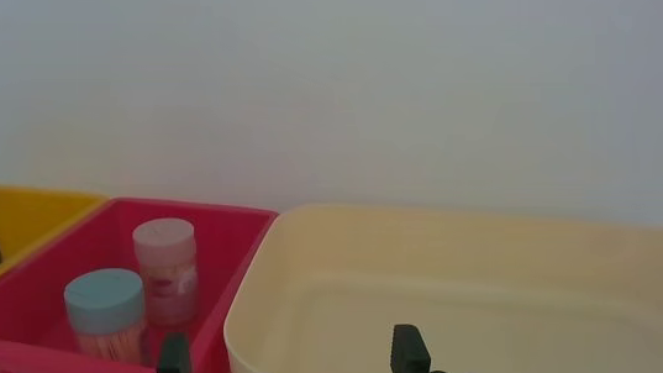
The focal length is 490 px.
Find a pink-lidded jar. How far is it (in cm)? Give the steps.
Location: (164, 242)
Edges: (161, 218), (177, 323)
Size in pixels = √((177 - 161)² + (323 - 218)²) = 106 px
Real size ≈ 8.8 cm
Distance = focal length · real size / size in pixels = 490 · 8.8 / 106 = 40.7 cm
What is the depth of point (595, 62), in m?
0.370
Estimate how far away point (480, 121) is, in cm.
41.6
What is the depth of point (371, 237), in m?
0.450
